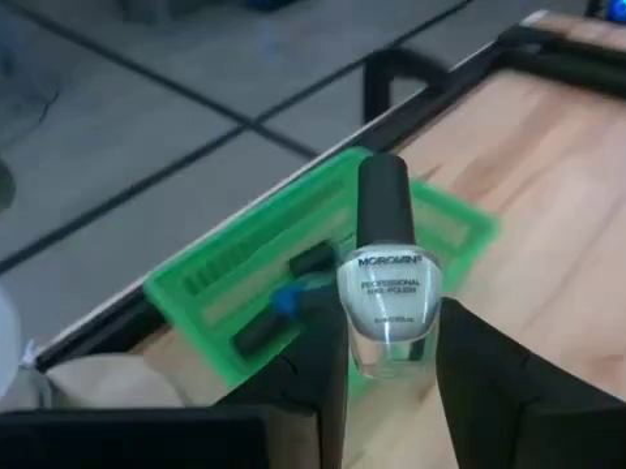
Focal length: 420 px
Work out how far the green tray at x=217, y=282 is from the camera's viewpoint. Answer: 9.6 inches.
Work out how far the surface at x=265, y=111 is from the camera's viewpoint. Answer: 87.7 inches.
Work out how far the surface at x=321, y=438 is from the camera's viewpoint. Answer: 2.4 inches.
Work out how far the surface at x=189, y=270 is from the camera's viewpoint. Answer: 9.1 inches.
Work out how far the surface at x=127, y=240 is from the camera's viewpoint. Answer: 65.5 inches.
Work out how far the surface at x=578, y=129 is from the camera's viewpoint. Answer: 14.2 inches.
